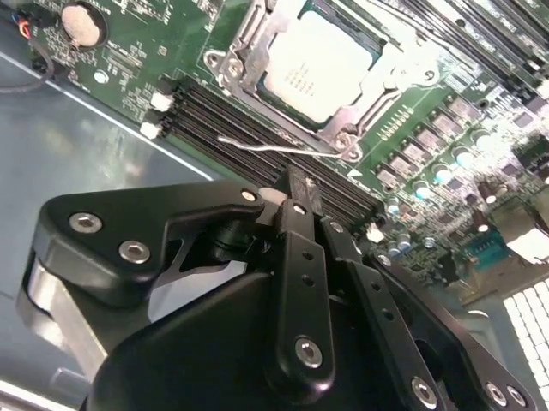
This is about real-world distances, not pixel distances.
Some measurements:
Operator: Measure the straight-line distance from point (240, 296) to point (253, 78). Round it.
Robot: About 13 centimeters.
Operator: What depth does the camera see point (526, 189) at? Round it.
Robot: It's about 19 centimeters away.
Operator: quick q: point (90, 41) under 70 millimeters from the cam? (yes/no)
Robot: no
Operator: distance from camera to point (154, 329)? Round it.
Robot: Looks like 6 centimeters.
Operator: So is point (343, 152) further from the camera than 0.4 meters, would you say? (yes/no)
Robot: no
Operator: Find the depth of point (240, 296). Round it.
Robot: Approximately 8 centimeters.
